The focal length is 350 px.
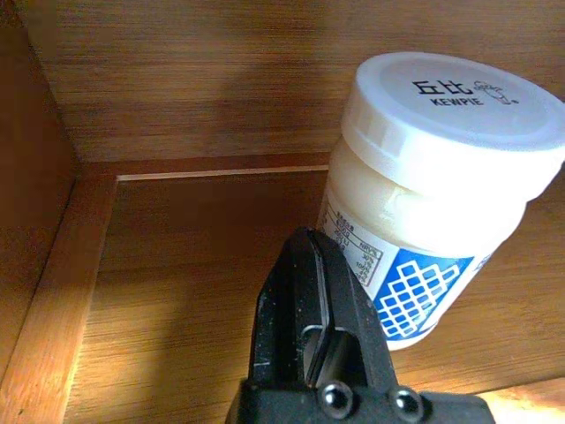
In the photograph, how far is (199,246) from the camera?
0.607ft

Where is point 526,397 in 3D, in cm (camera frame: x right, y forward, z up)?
(10.0, 14.1, -7.6)

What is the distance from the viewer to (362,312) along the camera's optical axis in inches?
2.97

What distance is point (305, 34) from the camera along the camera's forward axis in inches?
7.37

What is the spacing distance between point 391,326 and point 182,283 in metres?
0.097

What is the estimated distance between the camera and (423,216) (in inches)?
3.42

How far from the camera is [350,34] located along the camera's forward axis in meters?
0.191

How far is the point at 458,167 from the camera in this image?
0.242 feet

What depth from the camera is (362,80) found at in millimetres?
89

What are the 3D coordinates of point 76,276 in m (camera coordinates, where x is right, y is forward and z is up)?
(-0.100, 0.167, -0.031)

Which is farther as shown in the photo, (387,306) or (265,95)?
(265,95)

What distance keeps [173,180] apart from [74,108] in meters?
0.068

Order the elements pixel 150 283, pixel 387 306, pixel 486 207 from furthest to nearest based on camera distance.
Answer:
pixel 150 283 > pixel 387 306 > pixel 486 207

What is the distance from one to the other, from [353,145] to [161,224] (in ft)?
0.464

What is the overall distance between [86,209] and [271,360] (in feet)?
0.582

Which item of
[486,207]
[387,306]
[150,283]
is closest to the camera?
[486,207]

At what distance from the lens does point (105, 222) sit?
0.196 metres

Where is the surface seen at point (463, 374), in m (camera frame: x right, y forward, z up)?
(0.076, 0.144, -0.068)

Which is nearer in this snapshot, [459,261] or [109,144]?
[459,261]

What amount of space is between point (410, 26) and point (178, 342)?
20.3 centimetres

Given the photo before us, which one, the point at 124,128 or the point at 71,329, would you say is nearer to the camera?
the point at 71,329

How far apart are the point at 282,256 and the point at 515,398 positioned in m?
0.125

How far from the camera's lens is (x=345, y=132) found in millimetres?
87
